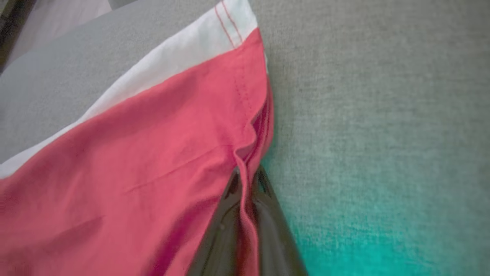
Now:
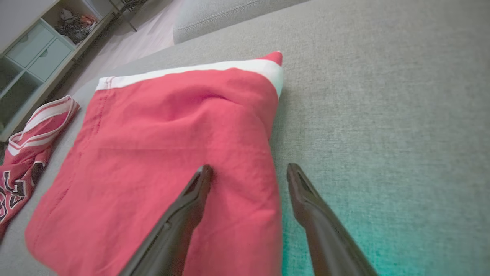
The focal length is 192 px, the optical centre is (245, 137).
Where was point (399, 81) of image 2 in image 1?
[385, 124]
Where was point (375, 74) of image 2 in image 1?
[353, 109]
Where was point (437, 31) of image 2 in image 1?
[445, 32]
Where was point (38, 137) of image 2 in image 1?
out of view
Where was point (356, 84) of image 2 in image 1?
[326, 125]
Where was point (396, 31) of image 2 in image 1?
[387, 28]
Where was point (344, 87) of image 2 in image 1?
[309, 129]
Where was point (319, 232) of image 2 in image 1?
on the gripper
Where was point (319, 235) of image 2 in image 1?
on the gripper
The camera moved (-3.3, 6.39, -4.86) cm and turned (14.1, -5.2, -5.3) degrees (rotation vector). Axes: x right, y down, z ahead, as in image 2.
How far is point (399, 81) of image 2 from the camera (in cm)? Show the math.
Match in image 1: (385, 124)
Lens distortion: small
Without the rotation = (385, 124) rotated by (-14.1, 5.2, 5.3) degrees = (416, 188)
Shift in y = 188 - 81 = 107 px
Pixels from centre = 188 - 137 = 51 px
Depth = (focal length × move down - pixels from centre × move ahead) / shift = (192 × 6.39 - 51 × (-4.86)) / 107 = (1226.88 - (-247.86)) / 107 = 1474.74 / 107 = 13.8 cm
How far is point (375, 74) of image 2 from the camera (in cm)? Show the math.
Match in image 1: (353, 109)
Lens distortion: small
Without the rotation = (353, 109) rotated by (-14.1, 5.2, 5.3) degrees = (377, 168)
Shift in y = 168 - 74 = 94 px
Pixels from centre = 168 - 137 = 31 px
Depth = (focal length × move down - pixels from centre × move ahead) / shift = (192 × 6.39 - 31 × (-4.86)) / 94 = (1226.88 - (-150.66)) / 94 = 1377.54 / 94 = 14.7 cm
